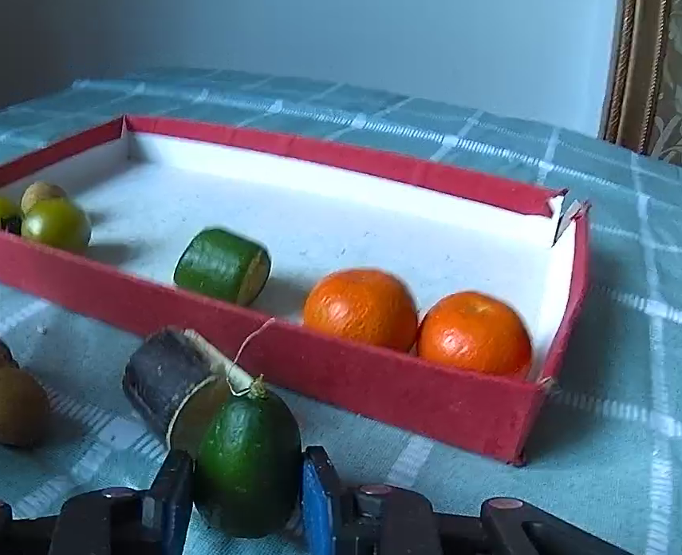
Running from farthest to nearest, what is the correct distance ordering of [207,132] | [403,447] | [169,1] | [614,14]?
[169,1], [614,14], [207,132], [403,447]

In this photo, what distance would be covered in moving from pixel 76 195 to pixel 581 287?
30.5 cm

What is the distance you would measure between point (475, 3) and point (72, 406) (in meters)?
0.846

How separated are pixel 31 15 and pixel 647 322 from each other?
3.573 ft

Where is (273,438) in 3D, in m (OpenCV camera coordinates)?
(-0.014, 0.035, 0.126)

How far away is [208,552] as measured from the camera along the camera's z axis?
152 millimetres

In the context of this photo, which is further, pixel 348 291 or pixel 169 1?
pixel 169 1

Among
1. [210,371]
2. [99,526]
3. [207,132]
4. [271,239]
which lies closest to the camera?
[99,526]

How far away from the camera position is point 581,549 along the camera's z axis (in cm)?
7.5

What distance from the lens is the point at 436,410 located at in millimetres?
195

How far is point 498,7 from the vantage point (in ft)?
2.718

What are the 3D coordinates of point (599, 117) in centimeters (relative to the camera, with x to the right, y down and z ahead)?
(42.1, -25.7, 87.4)

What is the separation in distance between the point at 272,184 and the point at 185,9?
2.212 feet

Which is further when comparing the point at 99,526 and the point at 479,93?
the point at 479,93

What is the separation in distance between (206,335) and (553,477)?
0.136m

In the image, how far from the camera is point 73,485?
166mm

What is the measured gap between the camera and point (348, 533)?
0.093 m

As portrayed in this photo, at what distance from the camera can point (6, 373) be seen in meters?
0.176

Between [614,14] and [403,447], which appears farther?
[614,14]

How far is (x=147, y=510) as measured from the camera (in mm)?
94

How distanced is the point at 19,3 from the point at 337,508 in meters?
1.146

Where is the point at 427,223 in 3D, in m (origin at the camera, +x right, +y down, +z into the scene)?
(0.052, -0.032, 0.355)

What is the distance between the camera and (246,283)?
9.71 inches
